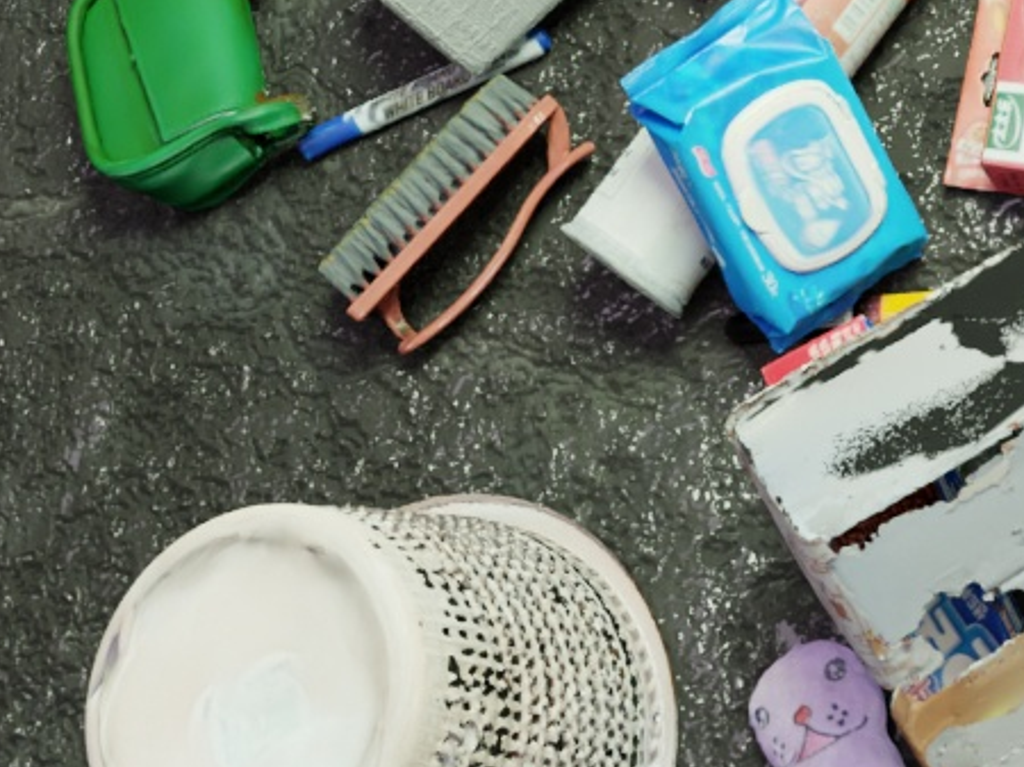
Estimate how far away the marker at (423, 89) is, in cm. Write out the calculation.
Edge pixels: (297, 150), (550, 36)
True size across the line of sight ≈ 14.7 cm
Apparent size = sqrt((550 - 297)^2 + (150 - 36)^2) = 277 px
Focal length ≈ 2090 px
Depth = focal length * true size / apparent size = 2090 * 14.7 / 277 = 110.9 cm
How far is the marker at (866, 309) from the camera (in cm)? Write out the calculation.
Edge pixels: (723, 330), (930, 294)
True size across the line of sight ≈ 9.9 cm
Apparent size = sqrt((930 - 723)^2 + (330 - 294)^2) = 210 px
Depth = focal length * true size / apparent size = 2090 * 9.9 / 210 = 98.5 cm
